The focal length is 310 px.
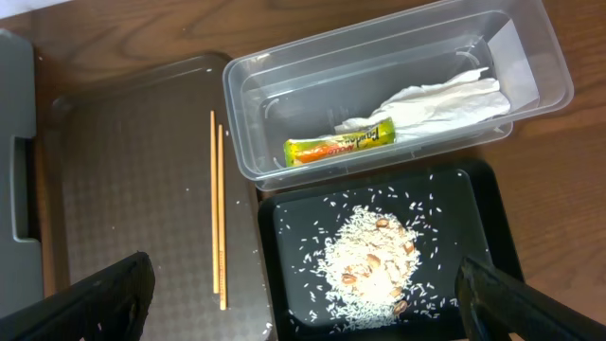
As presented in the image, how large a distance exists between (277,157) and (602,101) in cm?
39.7

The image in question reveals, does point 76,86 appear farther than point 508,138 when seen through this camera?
Yes

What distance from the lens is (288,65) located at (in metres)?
0.352

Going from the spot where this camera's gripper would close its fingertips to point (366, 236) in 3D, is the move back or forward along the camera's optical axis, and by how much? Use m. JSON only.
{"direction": "forward", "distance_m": 0.279}

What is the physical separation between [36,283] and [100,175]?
0.167 metres

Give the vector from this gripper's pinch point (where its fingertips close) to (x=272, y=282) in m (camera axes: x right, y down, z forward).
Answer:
(-0.034, 0.104, 0.281)

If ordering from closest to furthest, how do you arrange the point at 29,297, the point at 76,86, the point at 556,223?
the point at 556,223, the point at 29,297, the point at 76,86

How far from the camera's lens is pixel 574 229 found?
348mm

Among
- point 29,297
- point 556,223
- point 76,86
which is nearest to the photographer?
point 556,223

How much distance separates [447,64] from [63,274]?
58.5 centimetres

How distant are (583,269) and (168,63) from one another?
584 millimetres

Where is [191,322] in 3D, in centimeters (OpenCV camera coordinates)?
(-13.9, 19.6, 39.0)

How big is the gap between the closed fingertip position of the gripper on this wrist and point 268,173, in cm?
23.3

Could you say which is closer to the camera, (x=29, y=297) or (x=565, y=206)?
(x=565, y=206)

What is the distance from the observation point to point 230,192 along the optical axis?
406 millimetres

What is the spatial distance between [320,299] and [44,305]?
1.129ft

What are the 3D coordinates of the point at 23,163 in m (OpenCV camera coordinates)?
(-0.401, -0.008, 0.440)

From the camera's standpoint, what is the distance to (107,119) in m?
0.446

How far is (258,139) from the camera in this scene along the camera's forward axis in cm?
38.3

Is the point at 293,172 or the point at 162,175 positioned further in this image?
the point at 162,175

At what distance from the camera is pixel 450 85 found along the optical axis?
0.365 m

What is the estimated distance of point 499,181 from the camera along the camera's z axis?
0.365 m

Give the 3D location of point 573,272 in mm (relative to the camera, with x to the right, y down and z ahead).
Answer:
(306, 116, 342)

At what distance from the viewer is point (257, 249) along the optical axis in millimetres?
391

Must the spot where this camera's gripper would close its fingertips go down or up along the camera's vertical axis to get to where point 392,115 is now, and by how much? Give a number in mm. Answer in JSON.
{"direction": "up", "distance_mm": 98}

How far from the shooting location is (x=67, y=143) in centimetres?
45.0

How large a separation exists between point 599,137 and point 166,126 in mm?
546
